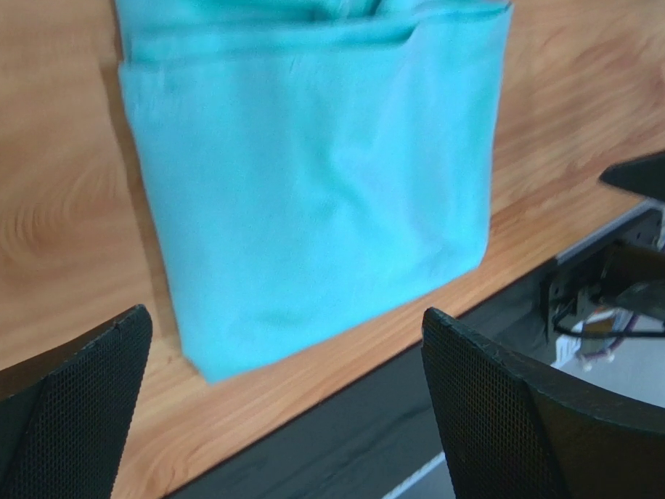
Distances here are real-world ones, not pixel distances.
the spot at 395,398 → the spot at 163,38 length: 283 millimetres
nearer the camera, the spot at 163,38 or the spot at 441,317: the spot at 441,317
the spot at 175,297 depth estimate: 225 millimetres
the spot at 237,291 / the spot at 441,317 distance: 136 millimetres
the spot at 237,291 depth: 244 millimetres
